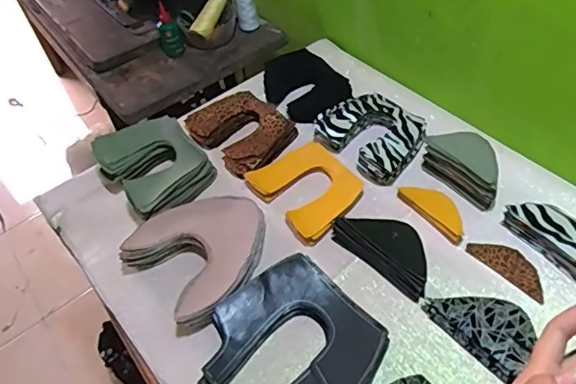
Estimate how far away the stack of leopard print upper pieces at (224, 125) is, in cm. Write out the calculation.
Edge pixels: (208, 104), (271, 161)
Physical size ≈ 14.4 cm
Apparent size = √((271 − 208)² + (161 − 104)²) = 85 px
Focal length ≈ 500 px
Distance from the camera = focal length × physical size / apparent size = 500 × 14.4 / 85 = 84.7 cm
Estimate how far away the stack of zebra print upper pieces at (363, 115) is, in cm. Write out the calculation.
Edge pixels: (325, 110), (403, 171)
Physical size ≈ 15.9 cm
Apparent size = √((403 − 325)² + (171 − 110)²) = 99 px
Distance from the camera = focal length × physical size / apparent size = 500 × 15.9 / 99 = 80.3 cm
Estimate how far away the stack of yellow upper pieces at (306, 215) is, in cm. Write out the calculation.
Edge pixels: (252, 171), (320, 239)
Physical size ≈ 14.4 cm
Apparent size = √((320 − 252)² + (239 − 171)²) = 96 px
Distance from the camera = focal length × physical size / apparent size = 500 × 14.4 / 96 = 75.0 cm
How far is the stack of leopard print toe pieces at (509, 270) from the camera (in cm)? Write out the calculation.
Edge pixels: (466, 244), (543, 298)
Physical size ≈ 12.2 cm
Apparent size = √((543 − 466)² + (298 − 244)²) = 94 px
Distance from the camera = focal length × physical size / apparent size = 500 × 12.2 / 94 = 64.9 cm
